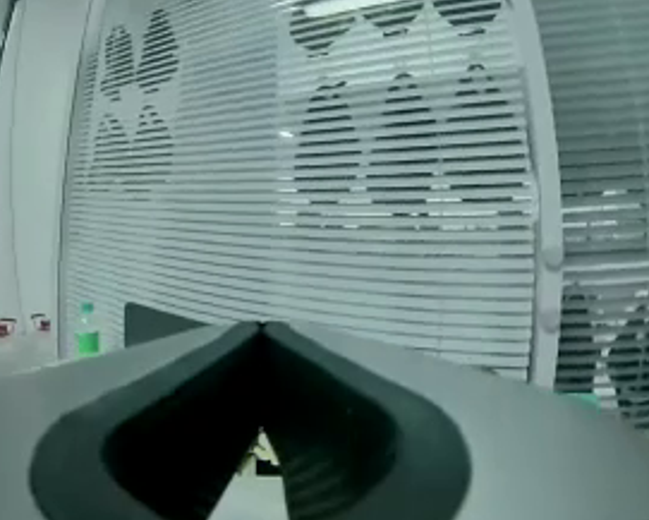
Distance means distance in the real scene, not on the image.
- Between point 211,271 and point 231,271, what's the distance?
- About 53 mm.
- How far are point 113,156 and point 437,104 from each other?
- About 874 mm.
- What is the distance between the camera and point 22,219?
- About 1260 mm.
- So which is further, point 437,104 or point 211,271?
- Point 211,271.
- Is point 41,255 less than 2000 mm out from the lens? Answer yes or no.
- Yes.
